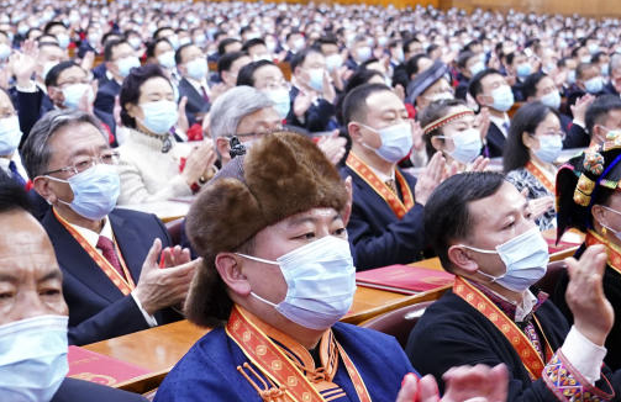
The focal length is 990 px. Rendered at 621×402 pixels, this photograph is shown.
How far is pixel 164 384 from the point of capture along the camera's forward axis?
1909 millimetres

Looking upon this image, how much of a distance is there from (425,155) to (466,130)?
1247 millimetres

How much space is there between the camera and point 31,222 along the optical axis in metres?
1.61

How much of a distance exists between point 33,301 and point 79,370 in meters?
1.05

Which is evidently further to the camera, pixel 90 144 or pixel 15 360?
pixel 90 144

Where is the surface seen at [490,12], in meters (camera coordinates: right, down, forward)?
(5.51, -5.73, 30.33)

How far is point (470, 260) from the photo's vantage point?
2607mm

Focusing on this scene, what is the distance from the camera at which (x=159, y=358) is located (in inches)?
109

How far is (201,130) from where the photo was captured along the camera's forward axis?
7380mm

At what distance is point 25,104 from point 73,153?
9.22 ft

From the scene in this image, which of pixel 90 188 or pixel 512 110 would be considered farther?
pixel 512 110

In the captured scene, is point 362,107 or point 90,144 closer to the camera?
point 90,144

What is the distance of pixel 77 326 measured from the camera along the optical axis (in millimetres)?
3096

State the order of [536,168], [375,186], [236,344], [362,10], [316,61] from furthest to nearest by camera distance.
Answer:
[362,10]
[316,61]
[536,168]
[375,186]
[236,344]

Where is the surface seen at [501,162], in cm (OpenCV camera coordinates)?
(119, -24, 613)

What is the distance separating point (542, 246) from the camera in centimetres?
261

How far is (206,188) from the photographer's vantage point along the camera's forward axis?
2.06 m

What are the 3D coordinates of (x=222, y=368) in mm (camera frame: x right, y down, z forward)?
(-164, 313, 1851)

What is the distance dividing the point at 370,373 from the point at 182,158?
12.9 ft

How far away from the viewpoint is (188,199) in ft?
17.3

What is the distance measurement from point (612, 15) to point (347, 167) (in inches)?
1082

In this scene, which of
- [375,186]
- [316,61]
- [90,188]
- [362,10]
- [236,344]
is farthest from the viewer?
[362,10]

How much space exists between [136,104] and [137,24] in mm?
14108
